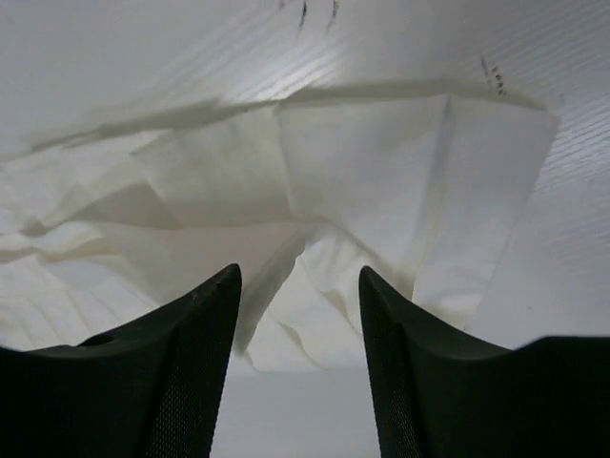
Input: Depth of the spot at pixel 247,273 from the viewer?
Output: about 22.8 cm
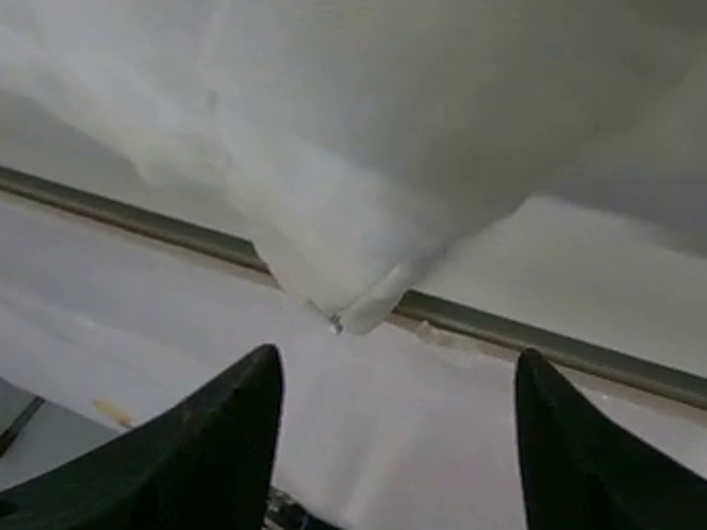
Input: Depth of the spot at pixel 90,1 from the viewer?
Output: about 18.8 cm
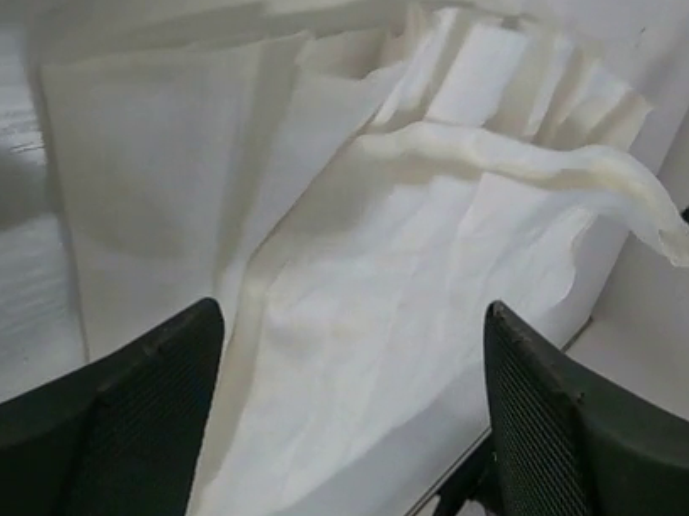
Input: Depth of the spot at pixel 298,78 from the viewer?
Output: about 18.4 cm
